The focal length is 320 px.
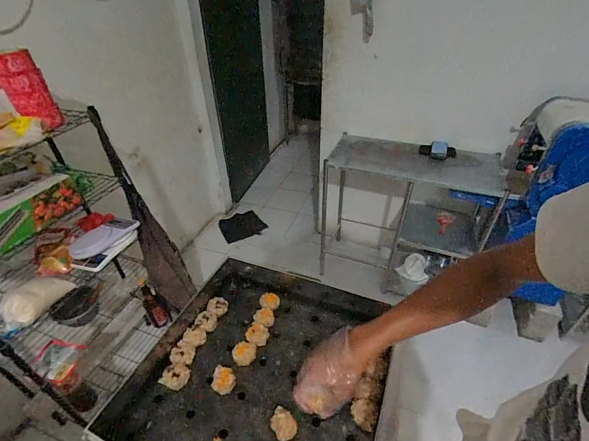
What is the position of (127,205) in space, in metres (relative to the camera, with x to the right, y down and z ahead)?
(-0.592, -0.052, 1.140)

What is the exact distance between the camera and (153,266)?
134.0 centimetres

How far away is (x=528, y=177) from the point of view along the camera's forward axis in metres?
1.326

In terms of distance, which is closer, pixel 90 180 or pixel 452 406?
pixel 90 180

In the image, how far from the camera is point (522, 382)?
4.224ft

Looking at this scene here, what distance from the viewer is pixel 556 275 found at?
35.6 centimetres

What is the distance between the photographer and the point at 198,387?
22.90 inches

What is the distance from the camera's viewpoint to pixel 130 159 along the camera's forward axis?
170.0cm

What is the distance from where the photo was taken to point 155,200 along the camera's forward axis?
6.627 feet

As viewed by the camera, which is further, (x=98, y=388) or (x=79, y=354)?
(x=98, y=388)

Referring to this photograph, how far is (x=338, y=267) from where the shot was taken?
1.977m

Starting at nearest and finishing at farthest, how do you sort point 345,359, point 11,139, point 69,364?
point 345,359
point 11,139
point 69,364

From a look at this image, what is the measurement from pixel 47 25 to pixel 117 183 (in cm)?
65.2

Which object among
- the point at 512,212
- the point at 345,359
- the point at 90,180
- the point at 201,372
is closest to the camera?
the point at 345,359

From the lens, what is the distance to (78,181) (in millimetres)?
1077

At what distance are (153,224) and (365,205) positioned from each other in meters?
1.310

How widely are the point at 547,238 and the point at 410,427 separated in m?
1.246

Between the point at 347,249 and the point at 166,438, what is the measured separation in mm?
1876

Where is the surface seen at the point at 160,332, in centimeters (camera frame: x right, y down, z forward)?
(-63.5, 52.9, 152.4)

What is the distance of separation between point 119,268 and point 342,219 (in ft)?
4.429

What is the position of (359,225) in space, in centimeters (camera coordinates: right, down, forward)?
(43.9, 3.3, 217.3)

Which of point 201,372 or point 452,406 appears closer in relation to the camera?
point 201,372

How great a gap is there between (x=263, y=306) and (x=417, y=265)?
148.6 cm
